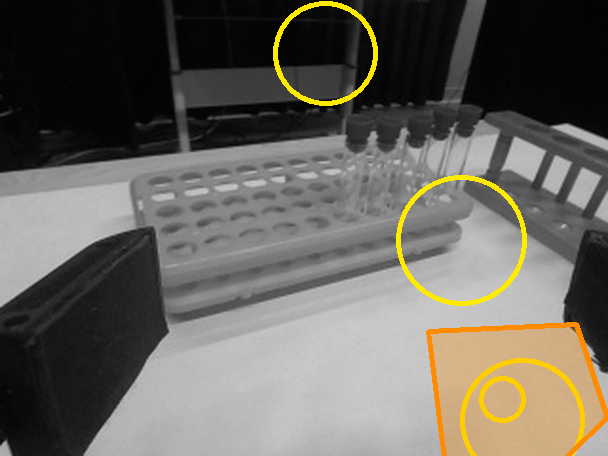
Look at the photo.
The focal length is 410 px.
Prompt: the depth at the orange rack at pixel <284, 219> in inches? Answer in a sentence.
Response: It's about 11.2 inches away.

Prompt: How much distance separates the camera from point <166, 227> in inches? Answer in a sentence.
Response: That's 10.8 inches.

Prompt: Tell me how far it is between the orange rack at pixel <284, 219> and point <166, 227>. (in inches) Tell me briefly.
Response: roughly 3.0 inches

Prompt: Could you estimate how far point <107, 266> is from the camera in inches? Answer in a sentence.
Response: It's about 2.8 inches away.

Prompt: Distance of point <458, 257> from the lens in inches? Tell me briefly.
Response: 13.3 inches.

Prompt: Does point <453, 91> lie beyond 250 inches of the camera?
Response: no

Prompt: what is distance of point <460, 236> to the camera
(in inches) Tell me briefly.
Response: Looks like 13.0 inches.

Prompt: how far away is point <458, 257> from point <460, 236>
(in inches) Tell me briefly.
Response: Somewhere around 0.7 inches.

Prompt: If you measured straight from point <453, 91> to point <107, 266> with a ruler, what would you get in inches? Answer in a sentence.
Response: I'd say 120.4 inches.

